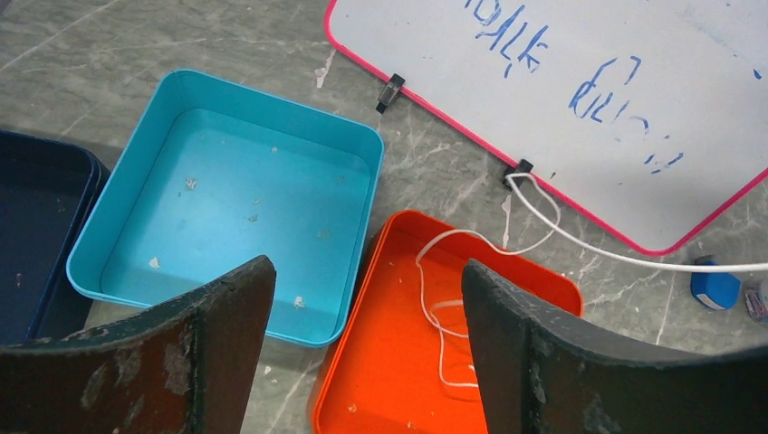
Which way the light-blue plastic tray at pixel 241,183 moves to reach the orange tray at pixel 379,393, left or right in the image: right.
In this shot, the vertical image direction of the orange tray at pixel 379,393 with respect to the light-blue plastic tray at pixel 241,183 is down.
